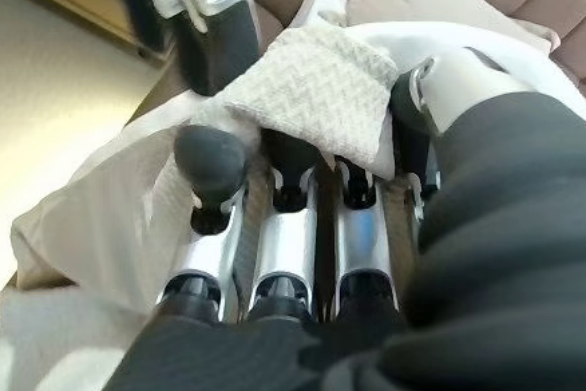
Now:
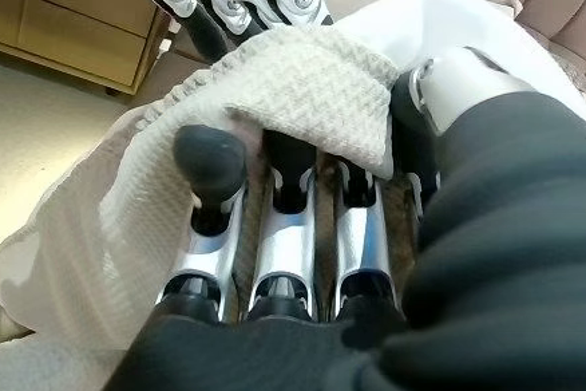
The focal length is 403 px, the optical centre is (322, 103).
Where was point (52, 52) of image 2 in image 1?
[95, 6]
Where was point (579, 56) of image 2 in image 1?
out of view
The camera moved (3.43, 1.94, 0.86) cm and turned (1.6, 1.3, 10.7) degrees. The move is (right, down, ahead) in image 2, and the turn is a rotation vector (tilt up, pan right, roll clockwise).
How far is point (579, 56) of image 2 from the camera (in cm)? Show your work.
Match in image 1: out of view, so can't triangulate
Estimated depth: about 135.5 cm
